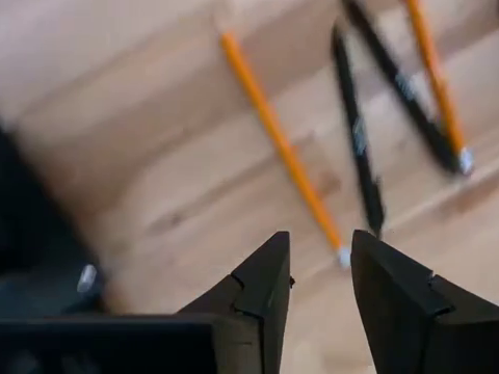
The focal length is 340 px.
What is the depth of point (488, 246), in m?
0.254
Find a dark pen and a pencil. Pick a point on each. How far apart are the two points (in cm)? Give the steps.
Dark pen: at (370, 190), depth ≈ 23.5 cm
Pencil: at (229, 45), depth ≈ 21.1 cm
Gap in the image plane ≈ 13.1 cm
Depth gap = 23.5 − 21.1 = 2.4 cm
Straight-line distance = √(gap in the image plane² + depth gap²) = √(13.1² + 2.4²) = 13.3 cm
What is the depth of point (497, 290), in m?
0.261
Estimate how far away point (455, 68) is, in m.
0.230
